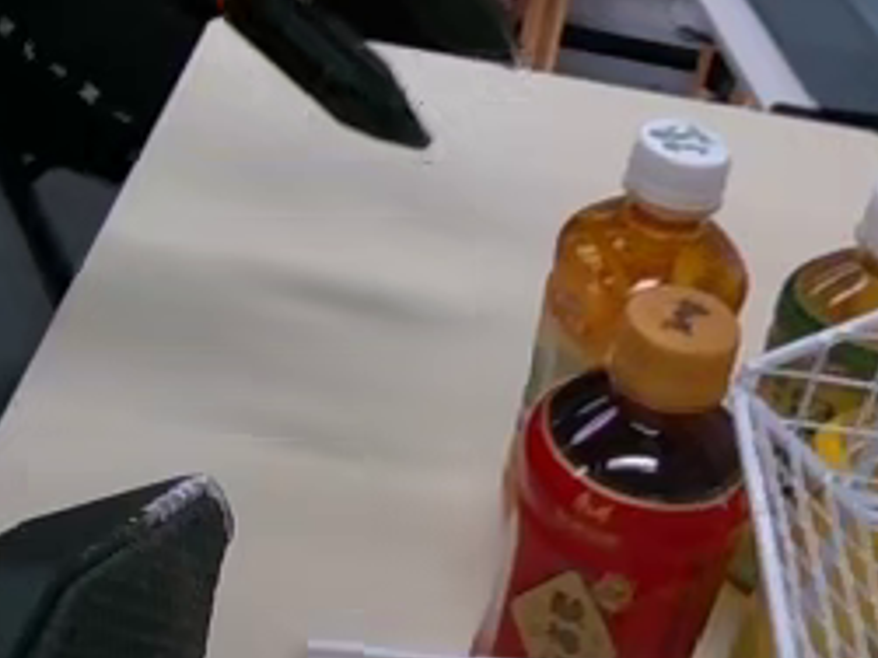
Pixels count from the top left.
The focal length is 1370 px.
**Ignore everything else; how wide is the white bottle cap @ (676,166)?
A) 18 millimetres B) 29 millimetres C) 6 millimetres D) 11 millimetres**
B) 29 millimetres

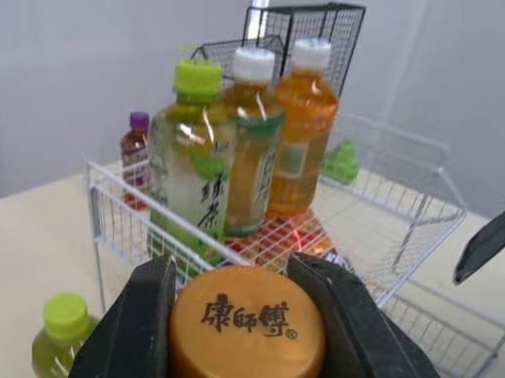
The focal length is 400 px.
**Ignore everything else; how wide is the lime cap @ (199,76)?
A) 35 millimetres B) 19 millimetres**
B) 19 millimetres

